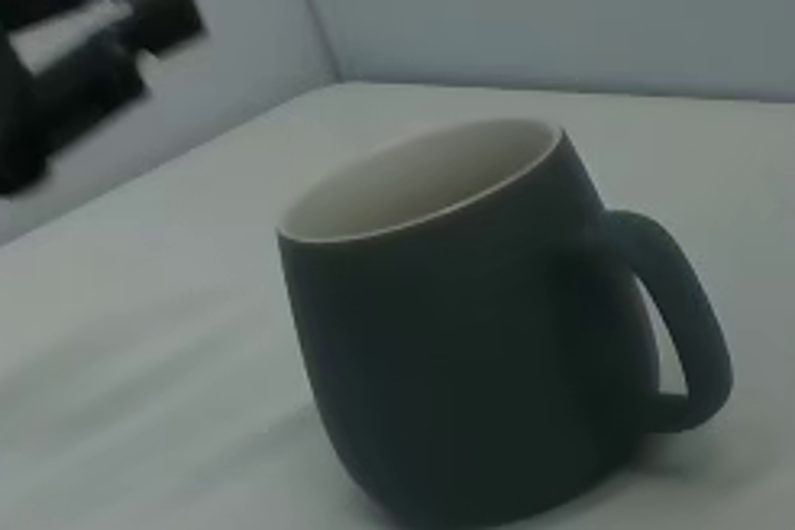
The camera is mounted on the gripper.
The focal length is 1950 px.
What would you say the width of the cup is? 11.0 centimeters
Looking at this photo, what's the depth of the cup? It's roughly 50.1 centimeters from the lens.
